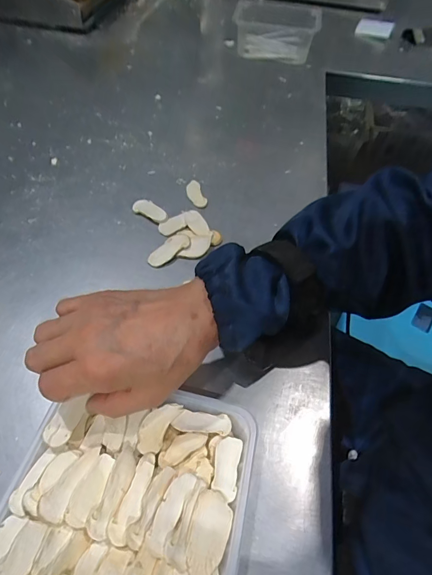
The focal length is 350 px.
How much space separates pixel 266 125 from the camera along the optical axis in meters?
0.567

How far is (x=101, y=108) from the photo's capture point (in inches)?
22.33

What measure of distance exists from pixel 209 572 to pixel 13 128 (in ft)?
1.939

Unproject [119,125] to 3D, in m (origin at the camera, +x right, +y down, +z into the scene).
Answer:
(-0.148, -0.249, 0.539)

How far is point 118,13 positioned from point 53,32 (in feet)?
0.630

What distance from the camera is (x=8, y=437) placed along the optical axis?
28.2 centimetres

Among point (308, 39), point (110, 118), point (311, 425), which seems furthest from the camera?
point (308, 39)

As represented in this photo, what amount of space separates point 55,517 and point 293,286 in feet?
0.721

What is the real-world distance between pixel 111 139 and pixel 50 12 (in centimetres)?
42.9

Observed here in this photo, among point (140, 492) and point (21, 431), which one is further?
point (21, 431)

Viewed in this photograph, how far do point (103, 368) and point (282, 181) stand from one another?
38.1cm

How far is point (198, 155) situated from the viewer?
1.663 feet

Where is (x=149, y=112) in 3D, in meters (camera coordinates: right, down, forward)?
(-0.108, -0.283, 0.564)

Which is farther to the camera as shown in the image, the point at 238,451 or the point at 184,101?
the point at 184,101

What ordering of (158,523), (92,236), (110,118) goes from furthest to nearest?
(110,118) > (92,236) > (158,523)

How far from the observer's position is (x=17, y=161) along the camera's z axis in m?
0.479

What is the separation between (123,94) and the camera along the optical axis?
588 millimetres

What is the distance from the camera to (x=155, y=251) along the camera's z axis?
1.303 feet

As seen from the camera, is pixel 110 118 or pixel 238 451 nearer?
pixel 238 451

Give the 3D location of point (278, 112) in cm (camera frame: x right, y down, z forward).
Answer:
(10.7, -30.3, 60.4)

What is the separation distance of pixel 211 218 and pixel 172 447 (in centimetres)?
27.1

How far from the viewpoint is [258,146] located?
0.528m

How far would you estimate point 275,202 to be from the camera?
47.1 cm
